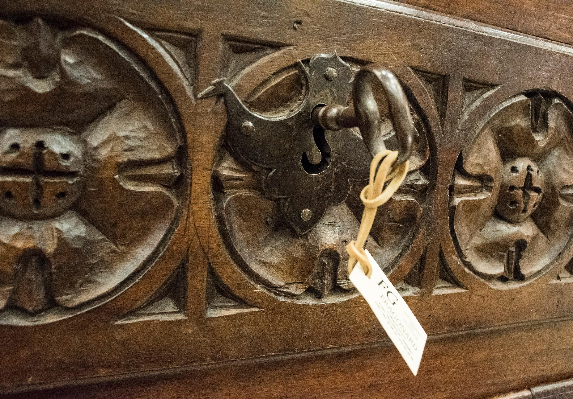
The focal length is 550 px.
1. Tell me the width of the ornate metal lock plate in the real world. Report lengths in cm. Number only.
9.5
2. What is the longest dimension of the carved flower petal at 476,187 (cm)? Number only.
8.2
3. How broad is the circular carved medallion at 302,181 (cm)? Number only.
14.7
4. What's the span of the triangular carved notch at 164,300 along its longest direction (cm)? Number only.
5.2
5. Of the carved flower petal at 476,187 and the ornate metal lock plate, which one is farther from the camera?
carved flower petal
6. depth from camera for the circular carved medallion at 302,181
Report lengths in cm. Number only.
32.0
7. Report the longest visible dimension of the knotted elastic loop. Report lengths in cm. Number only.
6.0
